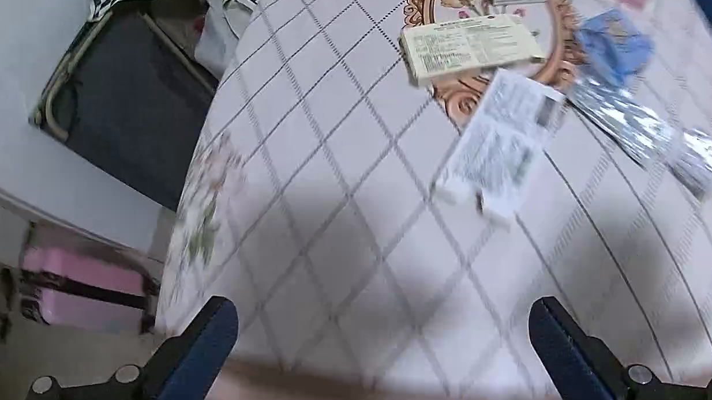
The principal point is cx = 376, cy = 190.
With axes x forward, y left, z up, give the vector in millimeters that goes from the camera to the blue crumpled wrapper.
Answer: (305, -252, 171)
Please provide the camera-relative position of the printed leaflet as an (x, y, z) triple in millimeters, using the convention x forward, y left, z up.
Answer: (291, -104, 46)
